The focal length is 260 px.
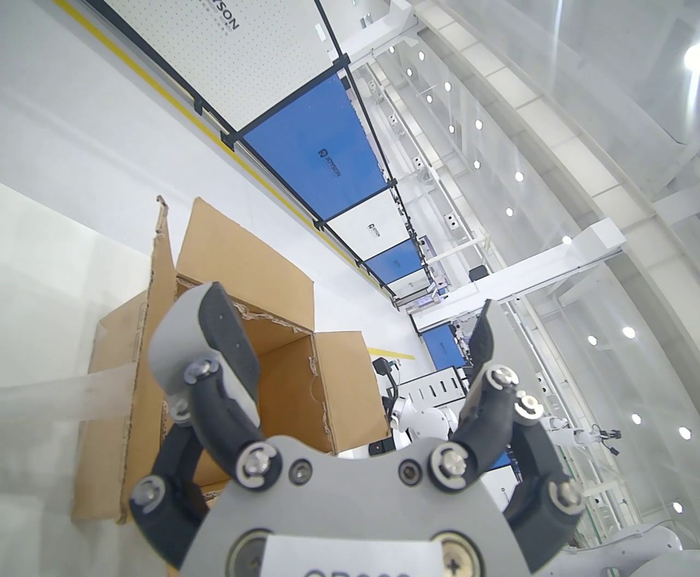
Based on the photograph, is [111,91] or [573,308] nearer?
[111,91]

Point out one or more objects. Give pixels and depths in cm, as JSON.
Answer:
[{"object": "box", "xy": [293, 386], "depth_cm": 51.5}]

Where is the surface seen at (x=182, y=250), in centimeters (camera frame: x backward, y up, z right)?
(-31.6, 4.8, -21.4)

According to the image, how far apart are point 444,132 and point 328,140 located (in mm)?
6233

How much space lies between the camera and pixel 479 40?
17.351ft

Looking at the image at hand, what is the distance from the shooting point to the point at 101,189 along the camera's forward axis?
1.035m

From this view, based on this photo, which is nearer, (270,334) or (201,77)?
(270,334)

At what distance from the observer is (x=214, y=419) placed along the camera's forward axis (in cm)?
6.6

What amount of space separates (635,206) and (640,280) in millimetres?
1266

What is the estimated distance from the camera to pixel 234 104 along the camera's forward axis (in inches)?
73.52

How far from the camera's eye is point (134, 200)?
1.164 m

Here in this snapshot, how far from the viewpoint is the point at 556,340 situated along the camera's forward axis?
6.075 metres

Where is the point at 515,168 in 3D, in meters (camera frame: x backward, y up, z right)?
(-5.562, 2.633, 3.499)

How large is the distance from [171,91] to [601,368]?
26.966 ft

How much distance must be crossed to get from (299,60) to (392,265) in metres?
3.259

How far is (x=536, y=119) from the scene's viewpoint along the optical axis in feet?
15.370

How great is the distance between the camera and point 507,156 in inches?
221.67

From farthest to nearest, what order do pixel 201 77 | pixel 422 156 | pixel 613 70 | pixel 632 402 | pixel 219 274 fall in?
1. pixel 422 156
2. pixel 632 402
3. pixel 613 70
4. pixel 201 77
5. pixel 219 274
